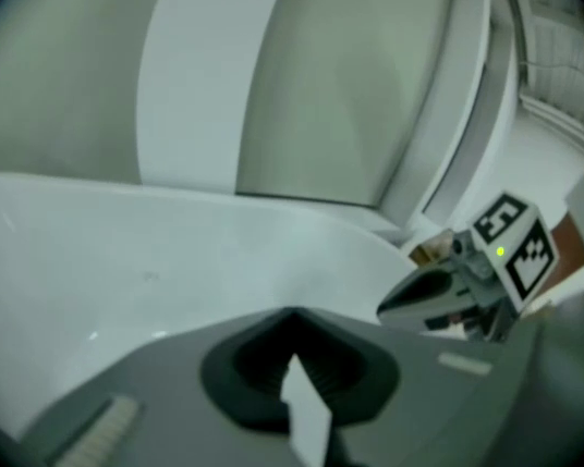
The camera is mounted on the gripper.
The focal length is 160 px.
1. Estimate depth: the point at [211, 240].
13.7 inches
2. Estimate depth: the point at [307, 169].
22.7 inches
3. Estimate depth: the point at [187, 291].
15.4 inches
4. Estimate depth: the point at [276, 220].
14.8 inches
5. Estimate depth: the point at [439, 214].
45.8 inches
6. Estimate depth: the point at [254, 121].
16.2 inches
